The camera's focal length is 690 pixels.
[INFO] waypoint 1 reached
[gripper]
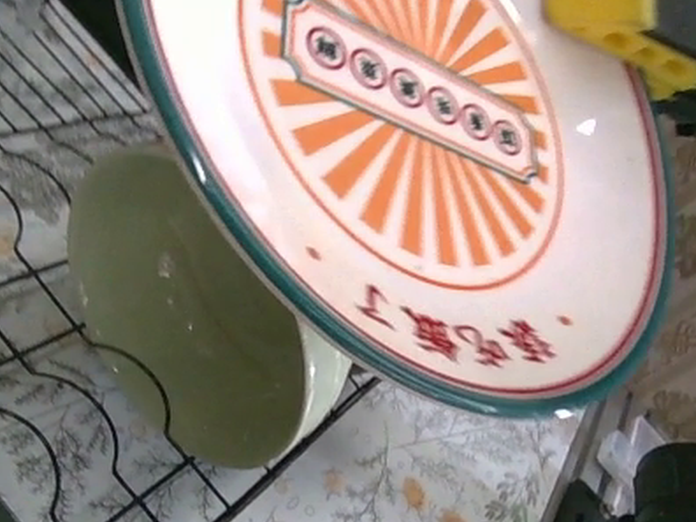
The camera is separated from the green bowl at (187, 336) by thirty-six centimetres.
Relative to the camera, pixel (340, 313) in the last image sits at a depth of fourteen centimetres.
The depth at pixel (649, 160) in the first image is twenty-five centimetres.
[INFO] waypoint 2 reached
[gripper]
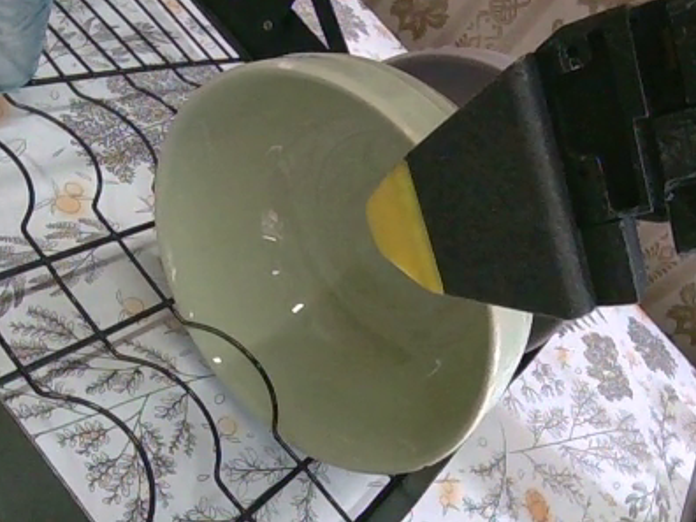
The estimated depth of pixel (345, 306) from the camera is twenty-nine centimetres.
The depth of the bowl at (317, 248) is twenty-nine centimetres.
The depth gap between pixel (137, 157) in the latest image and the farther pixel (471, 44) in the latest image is thirty-three centimetres.
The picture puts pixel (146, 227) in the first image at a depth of thirty-four centimetres.
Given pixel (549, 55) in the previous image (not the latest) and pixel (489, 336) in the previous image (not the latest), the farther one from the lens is pixel (549, 55) in the previous image (not the latest).
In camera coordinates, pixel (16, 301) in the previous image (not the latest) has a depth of thirty-seven centimetres.
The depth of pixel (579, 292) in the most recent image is sixteen centimetres.
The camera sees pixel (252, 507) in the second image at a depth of twenty-eight centimetres.
